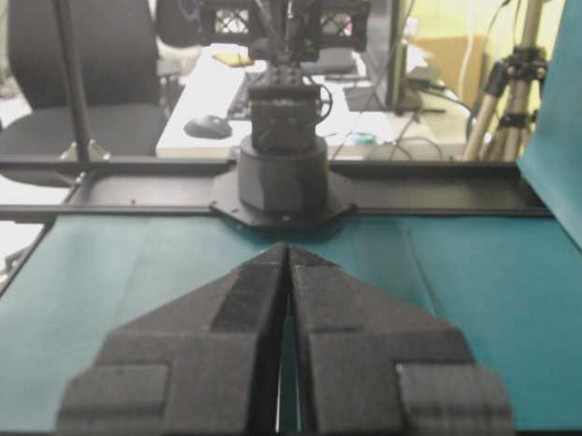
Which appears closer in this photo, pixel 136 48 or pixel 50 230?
pixel 50 230

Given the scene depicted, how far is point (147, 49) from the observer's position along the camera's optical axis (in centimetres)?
181.0

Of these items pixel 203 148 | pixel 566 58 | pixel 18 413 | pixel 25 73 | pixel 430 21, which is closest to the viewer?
pixel 18 413

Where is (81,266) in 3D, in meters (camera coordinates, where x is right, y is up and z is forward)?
(-0.223, -0.052, 0.640)

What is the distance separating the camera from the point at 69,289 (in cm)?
60.2

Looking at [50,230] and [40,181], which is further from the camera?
[40,181]

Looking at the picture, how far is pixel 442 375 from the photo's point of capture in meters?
0.080

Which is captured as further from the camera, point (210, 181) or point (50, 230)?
point (210, 181)

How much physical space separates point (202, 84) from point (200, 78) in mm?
55

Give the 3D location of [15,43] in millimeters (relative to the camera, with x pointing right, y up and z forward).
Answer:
(-790, 502, 1731)

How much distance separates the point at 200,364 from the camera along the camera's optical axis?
0.263ft

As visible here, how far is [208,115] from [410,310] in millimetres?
1122

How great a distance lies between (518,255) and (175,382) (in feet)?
2.091

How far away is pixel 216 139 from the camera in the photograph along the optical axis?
1.135 metres

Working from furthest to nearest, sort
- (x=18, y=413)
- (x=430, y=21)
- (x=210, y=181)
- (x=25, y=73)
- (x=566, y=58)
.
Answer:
(x=430, y=21) → (x=25, y=73) → (x=210, y=181) → (x=566, y=58) → (x=18, y=413)

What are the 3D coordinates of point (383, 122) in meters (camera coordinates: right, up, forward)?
(0.196, 0.201, 1.280)

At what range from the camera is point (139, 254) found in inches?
26.08

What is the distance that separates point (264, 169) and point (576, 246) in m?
0.362

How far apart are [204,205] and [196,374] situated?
0.684 meters

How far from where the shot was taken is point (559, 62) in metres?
0.698

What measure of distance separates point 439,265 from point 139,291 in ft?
1.021

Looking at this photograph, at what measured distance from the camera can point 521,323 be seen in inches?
21.83

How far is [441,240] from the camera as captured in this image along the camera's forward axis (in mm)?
684
